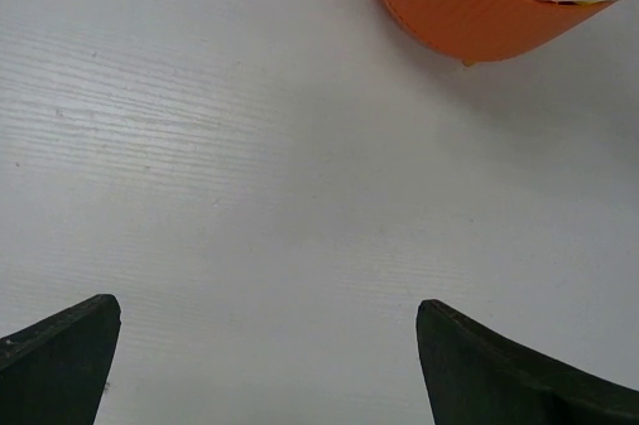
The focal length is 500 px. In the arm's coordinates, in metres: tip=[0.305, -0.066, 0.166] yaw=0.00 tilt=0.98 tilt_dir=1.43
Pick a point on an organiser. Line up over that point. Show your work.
Organiser: pixel (452, 3)
Where the gripper would land: (220, 298)
Gap right in the picture ~ 0.113 m
Gap up in the picture ~ 0.158 m
Picture right, in the arm's axes = (cos(yaw), sin(yaw)) = (cos(0.00), sin(0.00)) = (1.000, 0.000)
Picture up, in the arm's axes = (-sin(yaw), cos(yaw)) = (0.000, 1.000)
Move = gap right * picture right + gap up * picture up = 0.113 * (1.000, 0.000) + 0.158 * (0.000, 1.000) = (0.113, 0.158) m
New position = tip + move = (0.305, -0.066) + (0.113, 0.158) = (0.418, 0.092) m
Length of the move = sqrt(0.113**2 + 0.158**2) = 0.194 m
Lined up to begin with (within 0.02 m)? 0.194 >= 0.02, so no
